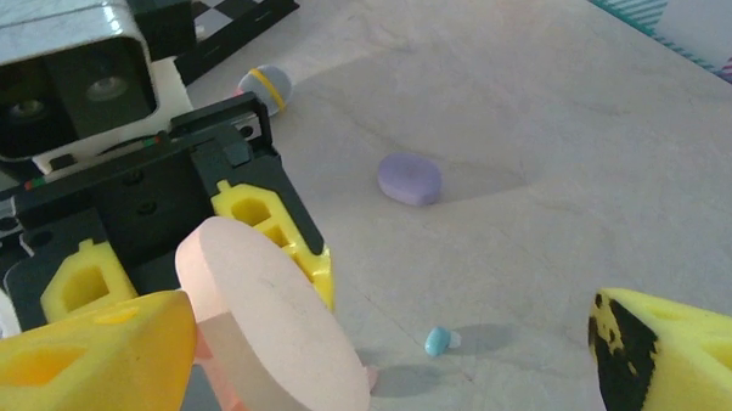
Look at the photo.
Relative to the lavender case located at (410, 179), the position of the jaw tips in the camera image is lower.
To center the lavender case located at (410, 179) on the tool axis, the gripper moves 21 mm to the right and 151 mm down.
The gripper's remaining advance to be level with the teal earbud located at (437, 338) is 182 mm.
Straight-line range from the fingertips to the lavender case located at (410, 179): 334 mm.
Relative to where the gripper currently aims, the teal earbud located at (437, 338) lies 37 mm to the right and 218 mm down.
